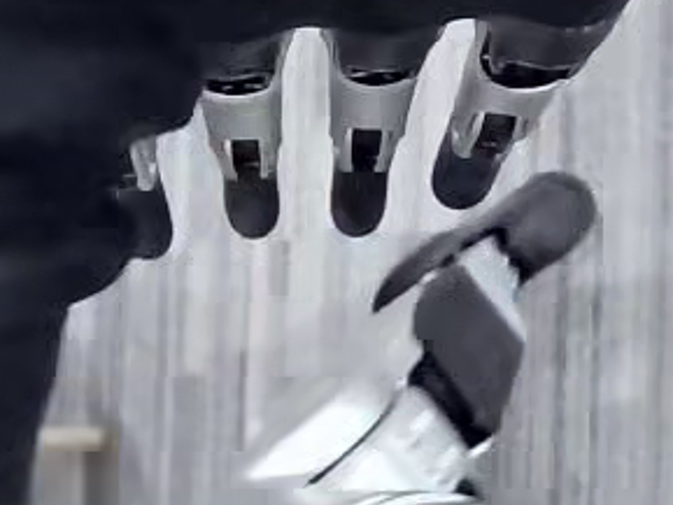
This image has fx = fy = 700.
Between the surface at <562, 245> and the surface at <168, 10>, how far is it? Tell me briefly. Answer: It comes to 58.9 centimeters.
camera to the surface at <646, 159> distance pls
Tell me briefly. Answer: I'd estimate 62.2 centimeters.
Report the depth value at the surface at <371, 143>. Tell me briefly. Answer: Roughly 17.4 centimeters.
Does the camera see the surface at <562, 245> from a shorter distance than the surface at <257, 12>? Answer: nope
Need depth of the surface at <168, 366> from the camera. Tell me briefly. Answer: 66.1 centimeters from the camera.
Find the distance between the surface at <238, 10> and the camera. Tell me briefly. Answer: Roughly 6.9 centimeters from the viewpoint.
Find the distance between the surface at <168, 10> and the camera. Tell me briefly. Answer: That's 4.9 centimeters.
